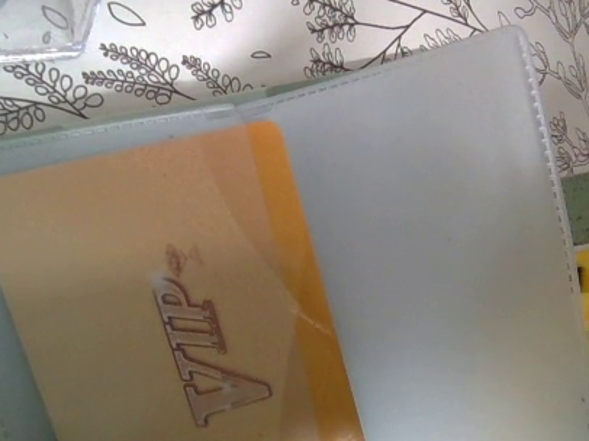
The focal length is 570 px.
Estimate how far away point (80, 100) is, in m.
0.10
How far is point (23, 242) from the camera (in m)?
0.09
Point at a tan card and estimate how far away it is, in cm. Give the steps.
Location: (157, 266)
Edge pixels: (50, 416), (329, 316)
Apparent span = sqrt((329 - 50)**2 + (416 - 316)**2) = 296 px
Actual span ~ 5.2 cm
Depth = focal length * actual span / apparent span = 570 * 5.2 / 296 = 10.0 cm
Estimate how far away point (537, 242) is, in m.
0.10
